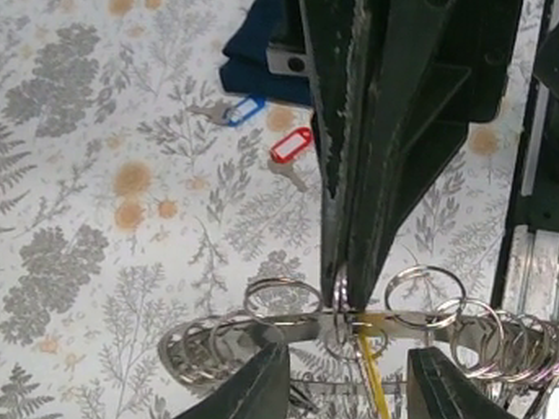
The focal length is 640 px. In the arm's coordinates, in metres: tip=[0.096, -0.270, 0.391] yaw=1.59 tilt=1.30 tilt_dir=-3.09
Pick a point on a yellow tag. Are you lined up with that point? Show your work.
Yellow tag: pixel (364, 339)
Spot straight below the gripper: (355, 393)
Error right in the image ≈ 0.003 m
Error up in the image ≈ 0.011 m
Image right, in the arm's axes = (cos(yaw), sin(yaw)) = (cos(1.59), sin(1.59)) = (-0.019, 1.000)
Image up, in the arm's axes = (-sin(yaw), cos(yaw)) = (-1.000, -0.019)
Move = error right × image right + error up × image up = 0.003 × (-0.019, 1.000) + 0.011 × (-1.000, -0.019) = (-0.011, 0.003) m
Target = tip + move = (0.096, -0.270) + (-0.011, 0.003) = (0.085, -0.267) m
Distance to move = √((-0.011)² + 0.003²) = 0.011 m
Lined up (within 0.02 m)? 0.011 < 0.02, so yes
